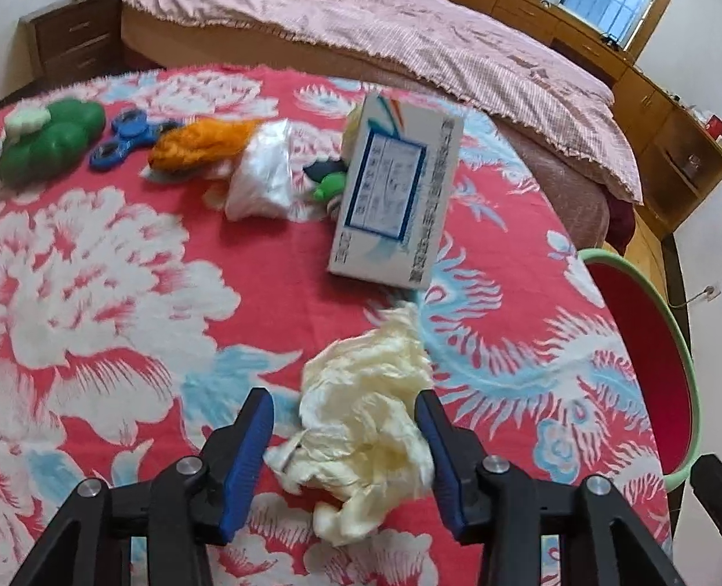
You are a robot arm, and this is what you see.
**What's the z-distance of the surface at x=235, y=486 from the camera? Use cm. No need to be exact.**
That's 7cm.

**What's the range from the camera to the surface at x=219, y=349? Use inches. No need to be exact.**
The depth is 6in.

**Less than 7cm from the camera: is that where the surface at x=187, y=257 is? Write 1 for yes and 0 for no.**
0

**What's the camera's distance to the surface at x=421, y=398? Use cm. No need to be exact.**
11cm.

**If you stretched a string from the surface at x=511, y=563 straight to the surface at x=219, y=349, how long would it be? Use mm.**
Somewhere around 132mm.

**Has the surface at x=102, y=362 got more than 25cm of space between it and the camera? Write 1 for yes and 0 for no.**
0

